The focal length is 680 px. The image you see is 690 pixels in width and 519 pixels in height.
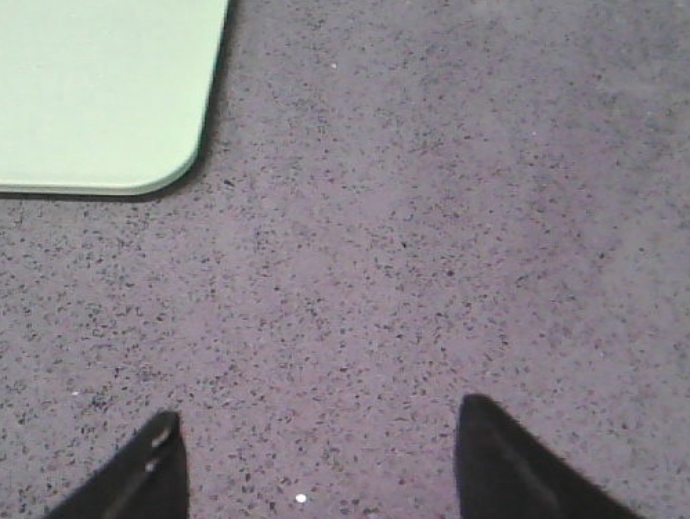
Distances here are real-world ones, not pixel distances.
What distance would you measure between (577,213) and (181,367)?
0.208m

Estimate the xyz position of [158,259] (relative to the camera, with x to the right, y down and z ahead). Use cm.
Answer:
(-9.1, 0.0, 32.7)

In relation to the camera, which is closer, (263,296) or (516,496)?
(516,496)

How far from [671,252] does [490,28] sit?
191 millimetres

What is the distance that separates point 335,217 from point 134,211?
103mm

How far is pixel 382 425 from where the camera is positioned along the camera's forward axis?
0.913 feet

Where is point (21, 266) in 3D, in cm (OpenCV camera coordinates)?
(-15.6, 0.3, 32.3)

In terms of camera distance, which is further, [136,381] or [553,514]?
[136,381]

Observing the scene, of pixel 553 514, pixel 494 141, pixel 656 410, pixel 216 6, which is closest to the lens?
pixel 553 514

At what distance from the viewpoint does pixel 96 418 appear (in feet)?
0.909

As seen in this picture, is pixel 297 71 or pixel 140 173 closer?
pixel 140 173

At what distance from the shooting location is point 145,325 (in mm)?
305

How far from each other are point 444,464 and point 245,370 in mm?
91

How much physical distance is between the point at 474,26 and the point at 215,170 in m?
0.200

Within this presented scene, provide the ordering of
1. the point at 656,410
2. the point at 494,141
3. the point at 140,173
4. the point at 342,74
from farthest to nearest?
the point at 342,74 → the point at 494,141 → the point at 140,173 → the point at 656,410

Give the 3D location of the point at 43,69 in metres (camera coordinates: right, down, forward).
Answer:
(-0.182, -0.115, 0.408)

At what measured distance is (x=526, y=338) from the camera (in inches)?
12.01

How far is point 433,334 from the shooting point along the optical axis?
0.305 meters

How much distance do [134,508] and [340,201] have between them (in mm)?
277

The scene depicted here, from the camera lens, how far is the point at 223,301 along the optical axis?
0.313 m

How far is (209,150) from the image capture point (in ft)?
1.225

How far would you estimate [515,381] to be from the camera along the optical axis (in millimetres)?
292

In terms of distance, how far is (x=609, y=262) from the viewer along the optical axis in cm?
33.2
